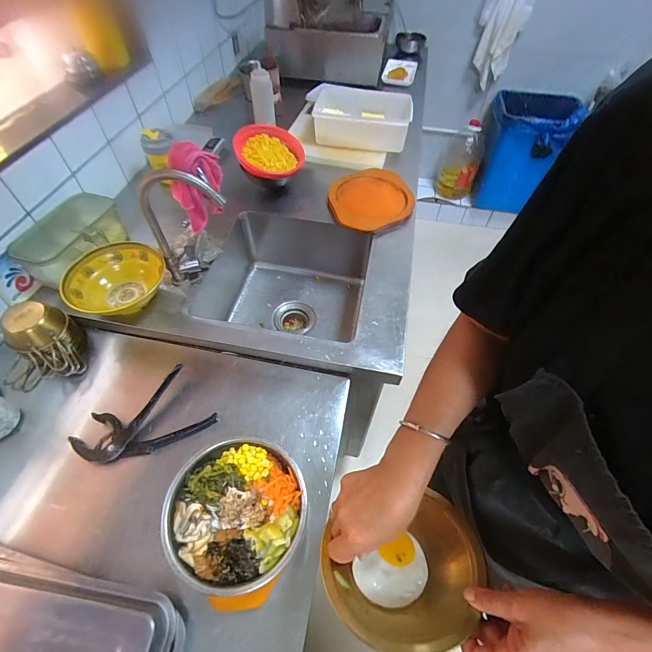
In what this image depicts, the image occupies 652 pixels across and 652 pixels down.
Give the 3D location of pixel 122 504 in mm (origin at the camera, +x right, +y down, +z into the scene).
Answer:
(-314, 275, 538)

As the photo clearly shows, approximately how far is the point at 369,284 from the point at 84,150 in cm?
75.1

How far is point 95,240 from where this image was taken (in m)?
0.723

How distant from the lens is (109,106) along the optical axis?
2.856 feet

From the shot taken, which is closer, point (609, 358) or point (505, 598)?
point (609, 358)

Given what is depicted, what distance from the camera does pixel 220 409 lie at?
627 mm

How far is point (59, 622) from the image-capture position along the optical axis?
16.80 inches

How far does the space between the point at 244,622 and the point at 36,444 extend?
0.528 metres

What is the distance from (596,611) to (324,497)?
0.347 m

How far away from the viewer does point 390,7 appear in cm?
148.5

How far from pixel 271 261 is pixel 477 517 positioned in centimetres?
80.3

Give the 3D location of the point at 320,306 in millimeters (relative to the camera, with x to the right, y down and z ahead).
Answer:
(-15, -53, 972)

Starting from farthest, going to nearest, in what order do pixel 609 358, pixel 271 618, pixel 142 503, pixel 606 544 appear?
pixel 142 503
pixel 271 618
pixel 606 544
pixel 609 358

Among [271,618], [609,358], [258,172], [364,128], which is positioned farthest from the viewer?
[364,128]

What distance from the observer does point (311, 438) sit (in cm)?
60.3

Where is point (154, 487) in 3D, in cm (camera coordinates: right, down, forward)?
(-27.0, 25.5, 55.1)

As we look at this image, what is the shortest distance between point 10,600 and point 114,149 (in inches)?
36.77

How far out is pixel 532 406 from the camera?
281 millimetres

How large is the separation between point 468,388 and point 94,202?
2.827 feet

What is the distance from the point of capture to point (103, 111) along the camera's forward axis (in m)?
0.853

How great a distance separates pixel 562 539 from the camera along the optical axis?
0.349 m

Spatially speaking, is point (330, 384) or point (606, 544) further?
point (330, 384)

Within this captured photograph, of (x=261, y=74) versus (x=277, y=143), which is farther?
(x=261, y=74)
